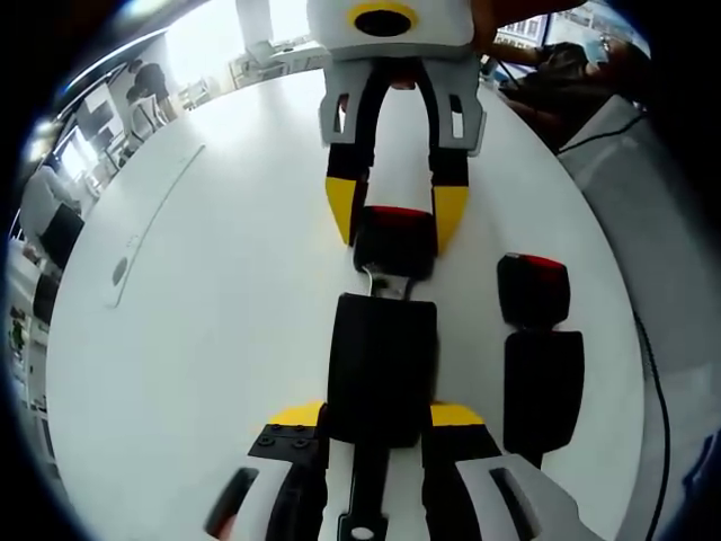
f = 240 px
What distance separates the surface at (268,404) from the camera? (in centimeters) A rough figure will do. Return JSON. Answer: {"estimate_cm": 12}
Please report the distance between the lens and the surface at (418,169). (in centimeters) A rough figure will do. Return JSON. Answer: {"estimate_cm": 21}
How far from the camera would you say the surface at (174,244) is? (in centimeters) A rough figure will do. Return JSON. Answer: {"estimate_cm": 18}
